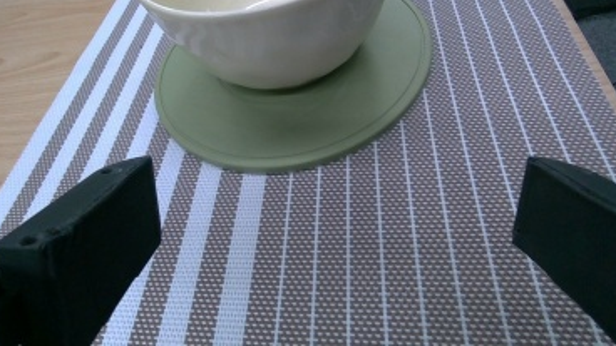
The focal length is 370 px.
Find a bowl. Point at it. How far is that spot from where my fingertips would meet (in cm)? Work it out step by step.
Where the fingertips would meet: at (334, 166), depth ≈ 11.2 cm
Bowl: at (268, 7), depth ≈ 12.4 cm
Ahead = object depth - fingertip depth = 12.4 - 11.2 = 1.2 cm
Right of the fingertips ≈ -2.1 cm
Down from the fingertips ≈ -5.3 cm
Distance = √(ahead² + right² + down²) = √(1.2² + (-2.1)² + (-5.3)²) = 5.8 cm
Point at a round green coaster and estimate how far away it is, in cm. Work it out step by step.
Location: (255, 131)
Edge pixels: (167, 127), (431, 57)
Apparent span = √((431 - 167)² + (127 - 57)²) = 273 px
Real span ≈ 14.3 cm
Distance = focal length · real span / apparent span = 370 · 14.3 / 273 = 19.4 cm
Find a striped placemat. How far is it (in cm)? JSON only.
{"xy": [354, 249], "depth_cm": 14.2}
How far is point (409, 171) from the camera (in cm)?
15.8
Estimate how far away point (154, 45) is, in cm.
24.9
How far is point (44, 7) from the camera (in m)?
0.316
